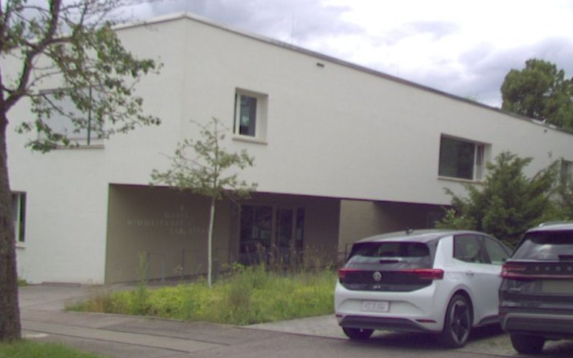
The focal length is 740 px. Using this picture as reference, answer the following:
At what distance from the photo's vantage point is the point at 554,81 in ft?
205

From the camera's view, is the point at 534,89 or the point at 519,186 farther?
the point at 534,89

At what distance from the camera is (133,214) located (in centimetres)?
2356

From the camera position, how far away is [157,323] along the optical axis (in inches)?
521

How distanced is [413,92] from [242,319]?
18652mm

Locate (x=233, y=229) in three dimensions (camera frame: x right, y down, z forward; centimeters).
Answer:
(-189, 178, 2689)

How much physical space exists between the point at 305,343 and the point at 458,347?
232 centimetres

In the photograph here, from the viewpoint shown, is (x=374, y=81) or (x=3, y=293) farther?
(x=374, y=81)

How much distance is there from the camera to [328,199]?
1008 inches

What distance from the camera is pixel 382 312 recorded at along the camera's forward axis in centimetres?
953

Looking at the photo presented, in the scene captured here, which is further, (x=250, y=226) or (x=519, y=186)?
(x=250, y=226)

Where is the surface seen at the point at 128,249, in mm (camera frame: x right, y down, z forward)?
(-4898, 2159, 23463)

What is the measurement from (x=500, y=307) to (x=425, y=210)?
94.9 feet

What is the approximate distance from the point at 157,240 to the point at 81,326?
10.9 meters

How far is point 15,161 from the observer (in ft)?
86.9

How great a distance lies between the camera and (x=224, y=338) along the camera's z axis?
447 inches

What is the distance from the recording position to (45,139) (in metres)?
9.28

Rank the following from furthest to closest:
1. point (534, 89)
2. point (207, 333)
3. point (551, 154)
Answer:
1. point (534, 89)
2. point (551, 154)
3. point (207, 333)

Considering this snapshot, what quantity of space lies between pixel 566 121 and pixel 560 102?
32.6 feet

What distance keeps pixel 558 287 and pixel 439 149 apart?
77.7 ft

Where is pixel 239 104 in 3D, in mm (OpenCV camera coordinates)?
(-1365, -2191, 22935)

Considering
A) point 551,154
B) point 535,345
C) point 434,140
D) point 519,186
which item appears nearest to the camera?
point 535,345

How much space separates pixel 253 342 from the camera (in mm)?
10961
